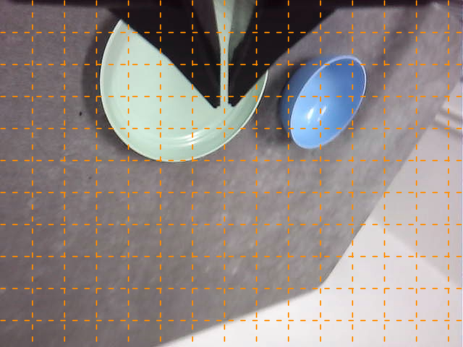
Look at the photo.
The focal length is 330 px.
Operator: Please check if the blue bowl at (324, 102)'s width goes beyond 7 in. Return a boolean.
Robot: False
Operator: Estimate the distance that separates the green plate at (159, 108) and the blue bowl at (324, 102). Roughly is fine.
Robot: 10 in
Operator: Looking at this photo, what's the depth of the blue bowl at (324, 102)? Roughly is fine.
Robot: 20 in
